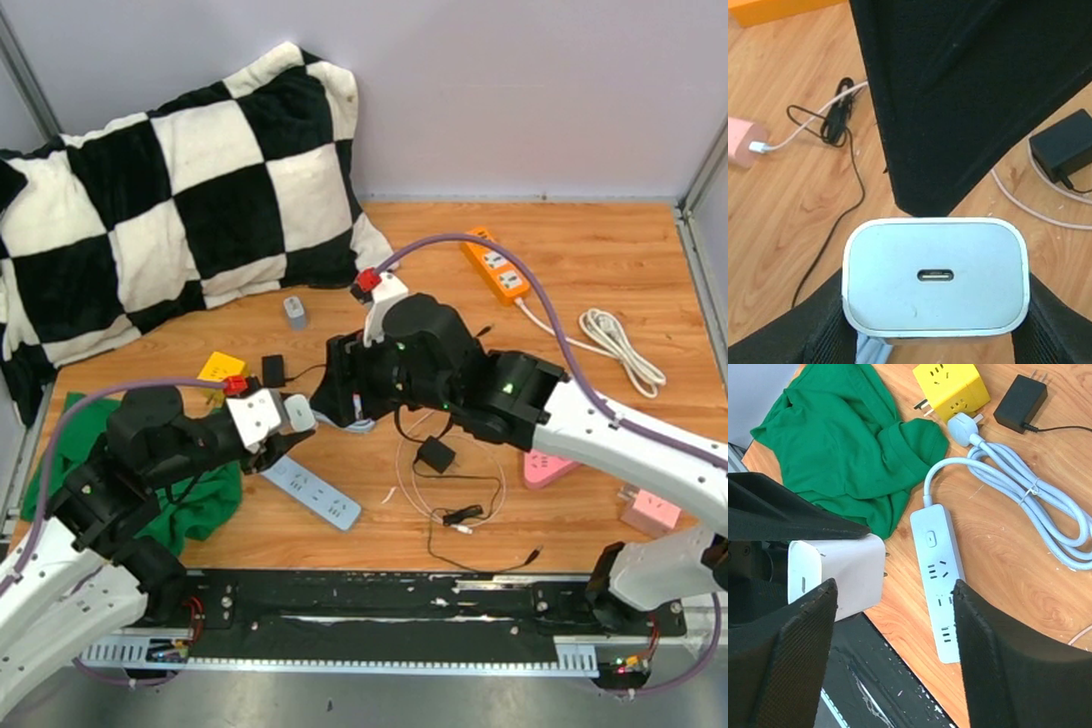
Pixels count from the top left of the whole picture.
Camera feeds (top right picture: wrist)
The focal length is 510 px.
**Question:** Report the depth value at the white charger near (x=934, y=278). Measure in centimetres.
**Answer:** Roughly 11.3 cm.

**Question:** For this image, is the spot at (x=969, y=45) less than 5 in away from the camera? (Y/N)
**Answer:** Y.

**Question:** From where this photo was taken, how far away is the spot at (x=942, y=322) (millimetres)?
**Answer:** Roughly 109 mm.

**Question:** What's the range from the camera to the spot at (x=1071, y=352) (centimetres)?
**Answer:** Roughly 7.9 cm.

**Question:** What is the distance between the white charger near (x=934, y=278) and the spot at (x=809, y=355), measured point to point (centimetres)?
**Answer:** Roughly 3.8 cm.

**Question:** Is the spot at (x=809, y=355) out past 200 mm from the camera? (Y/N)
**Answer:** N.

